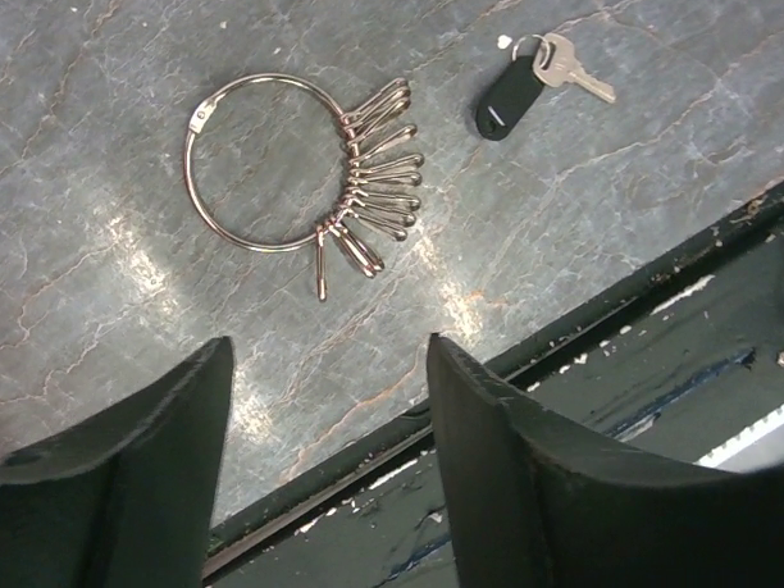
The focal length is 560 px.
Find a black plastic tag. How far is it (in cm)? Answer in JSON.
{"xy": [510, 95], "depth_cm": 27.4}
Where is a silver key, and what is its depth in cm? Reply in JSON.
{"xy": [564, 69], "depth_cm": 27.9}
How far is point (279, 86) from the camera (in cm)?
25.8
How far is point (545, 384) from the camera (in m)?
0.32
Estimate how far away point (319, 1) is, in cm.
25.2
